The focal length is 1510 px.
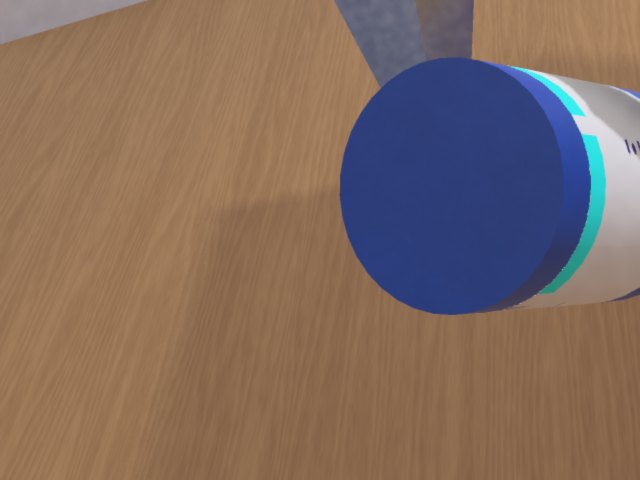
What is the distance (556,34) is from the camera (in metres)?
2.952

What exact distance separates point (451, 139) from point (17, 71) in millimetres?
3326

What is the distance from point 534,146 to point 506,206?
16 millimetres

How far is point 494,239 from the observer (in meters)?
0.368

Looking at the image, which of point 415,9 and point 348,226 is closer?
point 348,226

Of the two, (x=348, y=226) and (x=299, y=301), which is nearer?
(x=348, y=226)

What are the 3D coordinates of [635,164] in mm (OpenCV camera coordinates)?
(82, -20, 393)

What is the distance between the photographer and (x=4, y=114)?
3393 millimetres

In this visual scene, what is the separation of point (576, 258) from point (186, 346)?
6.691 feet

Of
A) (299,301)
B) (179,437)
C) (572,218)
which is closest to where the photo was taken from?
(572,218)

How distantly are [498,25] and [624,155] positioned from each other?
2.718m

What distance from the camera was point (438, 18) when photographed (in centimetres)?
44.9

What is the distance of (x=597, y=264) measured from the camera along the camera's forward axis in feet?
1.275

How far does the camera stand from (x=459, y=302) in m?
0.373

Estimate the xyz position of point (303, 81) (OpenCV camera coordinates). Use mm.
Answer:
(-34, -324, 3097)

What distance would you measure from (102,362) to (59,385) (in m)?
0.077

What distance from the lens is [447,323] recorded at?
7.364ft

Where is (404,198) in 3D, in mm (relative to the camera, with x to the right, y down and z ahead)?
(21, -10, 382)

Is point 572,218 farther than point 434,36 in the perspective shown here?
No

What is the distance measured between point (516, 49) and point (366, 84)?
0.302 m

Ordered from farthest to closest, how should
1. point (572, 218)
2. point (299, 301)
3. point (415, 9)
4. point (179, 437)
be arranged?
point (299, 301) → point (179, 437) → point (415, 9) → point (572, 218)

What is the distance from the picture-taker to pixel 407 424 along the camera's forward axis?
207.2cm

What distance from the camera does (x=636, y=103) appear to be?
1.381 feet
